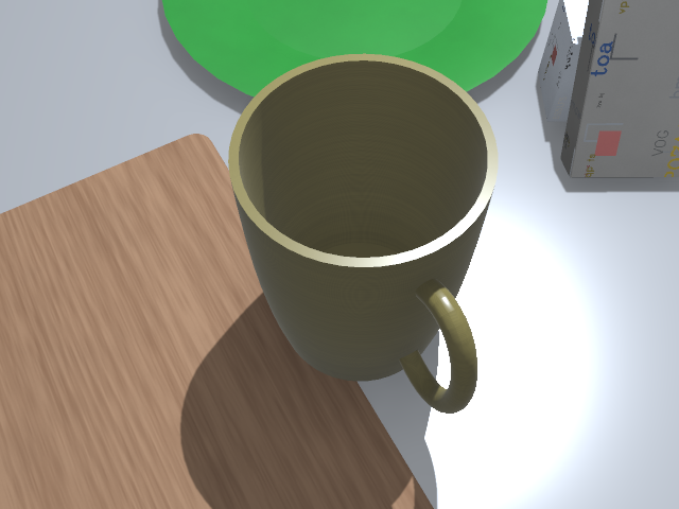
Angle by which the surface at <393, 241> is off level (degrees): 81
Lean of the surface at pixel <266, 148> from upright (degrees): 1
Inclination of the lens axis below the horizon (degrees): 59
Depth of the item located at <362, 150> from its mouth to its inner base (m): 0.12
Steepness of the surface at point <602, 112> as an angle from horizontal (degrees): 66
